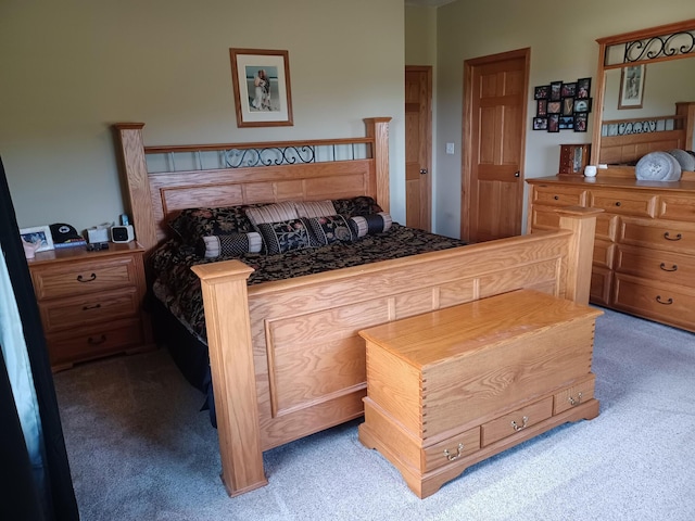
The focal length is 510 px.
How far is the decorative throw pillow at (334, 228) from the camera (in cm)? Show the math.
Edges: (307, 219), (355, 238)
Real span ≈ 36.6 cm
Span in pixels = √((355 − 307)² + (238 − 219)²) = 52 px
Depth = focal length × real span / span in pixels = 510 × 36.6 / 52 = 359.0 cm
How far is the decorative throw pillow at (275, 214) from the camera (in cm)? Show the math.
Edges: (247, 217), (296, 209)
Real span ≈ 35.1 cm
Span in pixels = √((296 − 247)² + (217 − 209)²) = 50 px
Depth = focal length × real span / span in pixels = 510 × 35.1 / 50 = 358.0 cm
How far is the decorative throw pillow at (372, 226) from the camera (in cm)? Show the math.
Edges: (350, 229), (391, 219)
Real span ≈ 31.6 cm
Span in pixels = √((391 − 350)² + (229 − 219)²) = 42 px
Depth = focal length × real span / span in pixels = 510 × 31.6 / 42 = 383.7 cm
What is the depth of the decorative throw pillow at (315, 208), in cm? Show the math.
Edges: (296, 210), (334, 207)
Real span ≈ 28.6 cm
Span in pixels = √((334 − 296)² + (210 − 207)²) = 38 px
Depth = focal length × real span / span in pixels = 510 × 28.6 / 38 = 383.8 cm
